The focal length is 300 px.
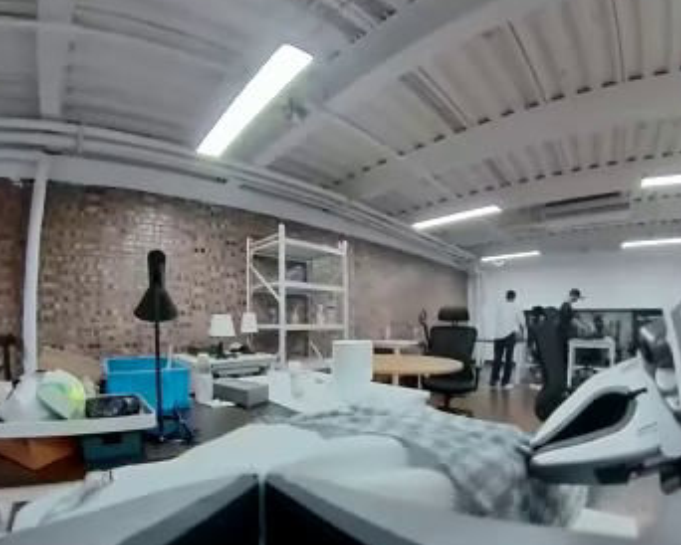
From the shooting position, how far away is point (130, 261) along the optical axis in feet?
7.689

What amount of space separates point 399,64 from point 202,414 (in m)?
2.241

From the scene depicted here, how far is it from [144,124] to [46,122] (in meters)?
0.925

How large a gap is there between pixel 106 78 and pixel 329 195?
100.11 inches

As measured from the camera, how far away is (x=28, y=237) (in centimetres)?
162.5

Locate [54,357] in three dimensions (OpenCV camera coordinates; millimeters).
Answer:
(-916, 247, 667)

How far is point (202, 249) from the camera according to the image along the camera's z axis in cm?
290.9

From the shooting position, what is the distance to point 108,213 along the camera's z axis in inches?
88.82

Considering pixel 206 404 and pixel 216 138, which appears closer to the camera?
pixel 206 404

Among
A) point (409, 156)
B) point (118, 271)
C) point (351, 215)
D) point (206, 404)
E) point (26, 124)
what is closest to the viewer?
point (206, 404)

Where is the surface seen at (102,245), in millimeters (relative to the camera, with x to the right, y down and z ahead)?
(-2081, -330, 2175)

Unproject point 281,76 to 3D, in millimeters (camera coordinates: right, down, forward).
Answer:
(-264, -1090, 1554)

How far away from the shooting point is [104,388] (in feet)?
2.408

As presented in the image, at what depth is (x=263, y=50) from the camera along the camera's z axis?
6.425 feet

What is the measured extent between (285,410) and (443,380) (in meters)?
2.413

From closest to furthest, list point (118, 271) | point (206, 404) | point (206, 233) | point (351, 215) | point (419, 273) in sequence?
1. point (206, 404)
2. point (118, 271)
3. point (206, 233)
4. point (351, 215)
5. point (419, 273)

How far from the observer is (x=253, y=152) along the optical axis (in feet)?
9.337

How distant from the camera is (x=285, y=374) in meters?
1.178

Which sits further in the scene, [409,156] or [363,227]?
[363,227]

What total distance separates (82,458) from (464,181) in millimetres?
4790

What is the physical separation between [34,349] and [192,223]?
1923 mm

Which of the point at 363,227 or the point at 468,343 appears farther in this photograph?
the point at 363,227

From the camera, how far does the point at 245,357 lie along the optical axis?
242.4 cm
